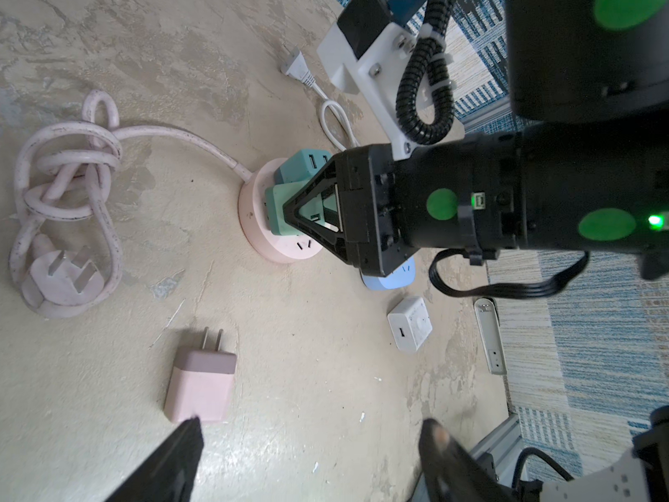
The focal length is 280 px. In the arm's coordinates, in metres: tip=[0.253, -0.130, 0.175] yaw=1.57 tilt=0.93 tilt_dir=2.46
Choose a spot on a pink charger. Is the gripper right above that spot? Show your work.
Pink charger: pixel (203, 375)
Where the gripper would land: (169, 350)
Offset right in the picture ≈ 0.017 m
Offset up in the picture ≈ -0.016 m
Picture right, in the arm's axes = (cos(yaw), sin(yaw)) = (cos(1.57), sin(1.57)) = (0.001, 1.000)
Picture up, in the arm's axes = (-sin(yaw), cos(yaw)) = (-1.000, 0.001)
Move = offset right · picture right + offset up · picture up = 0.017 · (0.001, 1.000) + (-0.016) · (-1.000, 0.001) = (0.016, 0.017) m
Goal = tip + move = (0.253, -0.130) + (0.016, 0.017) = (0.269, -0.113) m
Distance to move = √(0.016² + 0.017²) = 0.023 m
Lined up (within 0.02 m)? 0.023 ≥ 0.02, so no
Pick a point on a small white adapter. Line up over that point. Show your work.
Small white adapter: pixel (409, 321)
Where the gripper would land: (169, 350)
Offset right in the picture ≈ 0.295 m
Offset up in the picture ≈ 0.009 m
Picture right, in the arm's axes = (cos(yaw), sin(yaw)) = (cos(1.57), sin(1.57)) = (0.001, 1.000)
Picture up, in the arm's axes = (-sin(yaw), cos(yaw)) = (-1.000, 0.001)
Move = offset right · picture right + offset up · picture up = 0.295 · (0.001, 1.000) + 0.009 · (-1.000, 0.001) = (-0.009, 0.295) m
Goal = tip + move = (0.253, -0.130) + (-0.009, 0.295) = (0.244, 0.165) m
Distance to move = √((-0.009)² + 0.295²) = 0.295 m
Lined up before moving (within 0.02 m)? 0.295 ≥ 0.02, so no
